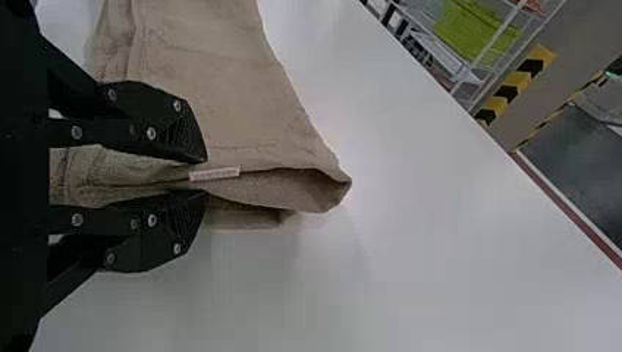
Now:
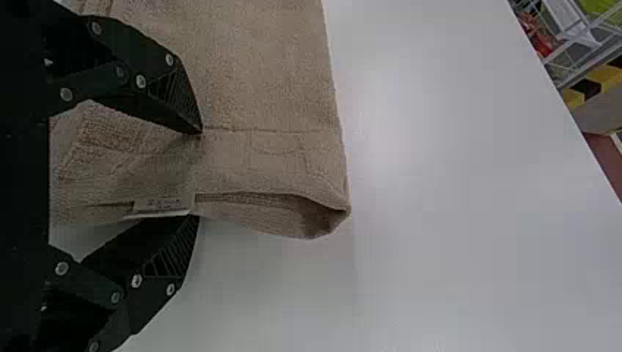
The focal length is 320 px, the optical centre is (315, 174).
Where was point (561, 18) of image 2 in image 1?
[449, 65]
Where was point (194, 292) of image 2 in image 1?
[232, 248]
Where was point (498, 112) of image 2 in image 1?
[418, 118]
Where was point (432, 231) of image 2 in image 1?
[393, 196]
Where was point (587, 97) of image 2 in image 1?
[488, 122]
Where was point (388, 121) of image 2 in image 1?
[341, 128]
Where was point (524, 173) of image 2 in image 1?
[449, 155]
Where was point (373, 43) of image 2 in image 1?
[316, 80]
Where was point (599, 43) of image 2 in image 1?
[482, 80]
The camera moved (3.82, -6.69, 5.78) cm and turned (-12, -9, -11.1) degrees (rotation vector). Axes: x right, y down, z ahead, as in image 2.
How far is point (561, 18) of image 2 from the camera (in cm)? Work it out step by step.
Same point in image 1: (449, 65)
Lens distortion: small
Without the rotation = (449, 65) rotated by (12, 9, 11.1) degrees = (560, 9)
Disparity in y = 9 − 18 = -9 px, too small to triangulate
Depth ≈ 157.0 cm
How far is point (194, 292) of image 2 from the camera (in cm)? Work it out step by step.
Same point in image 1: (232, 248)
Lens distortion: small
Without the rotation = (232, 248) rotated by (12, 9, 11.1) degrees = (279, 167)
Disparity in y = 167 − 292 = -125 px
Pixels from centre = 167 − 174 = -7 px
Depth = (focal length × move down − pixels from centre × move ahead) ÷ disparity = (320 × (-6.69) − (-7) × 5.78) ÷ (-125) = (-2140.8 − (-40.46)) ÷ (-125) = -2100.34 ÷ (-125) = 16.8 cm
